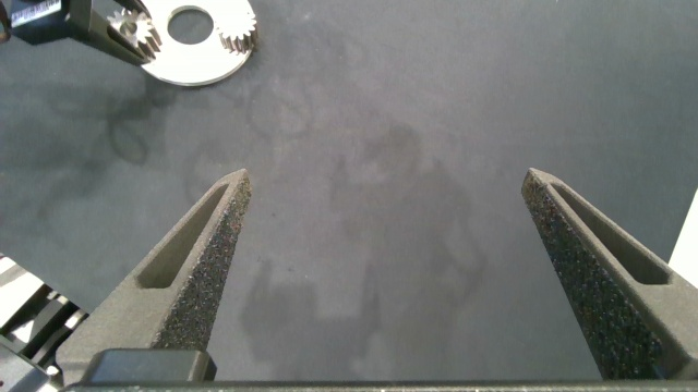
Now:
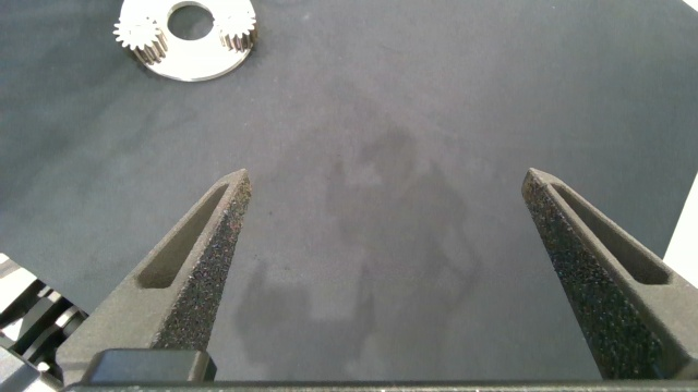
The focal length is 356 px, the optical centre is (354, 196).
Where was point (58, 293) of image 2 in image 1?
[65, 297]
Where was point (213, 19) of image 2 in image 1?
[212, 21]
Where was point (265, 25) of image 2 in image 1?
[266, 26]
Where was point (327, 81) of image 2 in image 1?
[328, 80]
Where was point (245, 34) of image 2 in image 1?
[246, 35]
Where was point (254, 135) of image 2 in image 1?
[256, 137]
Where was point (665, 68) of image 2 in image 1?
[673, 59]
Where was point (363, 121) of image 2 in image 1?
[365, 120]
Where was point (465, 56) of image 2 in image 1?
[467, 52]
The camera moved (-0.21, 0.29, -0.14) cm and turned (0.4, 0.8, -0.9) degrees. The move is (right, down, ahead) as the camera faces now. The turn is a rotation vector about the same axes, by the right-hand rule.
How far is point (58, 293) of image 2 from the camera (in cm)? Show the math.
In image 1: (65, 297)
Lens distortion: small
Corrected for the turn = (65, 297) rotated by (-0.4, -0.8, 0.9) degrees = (54, 296)
Parallax in x = 54 - 58 = -4 px, too small to triangulate
Depth ≈ 32.4 cm
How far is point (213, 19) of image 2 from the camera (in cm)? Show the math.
In image 1: (212, 21)
Lens distortion: small
Corrected for the turn = (212, 21) rotated by (-0.4, -0.8, 0.9) degrees = (209, 21)
Parallax in x = 209 - 213 = -4 px, too small to triangulate
Depth ≈ 39.4 cm
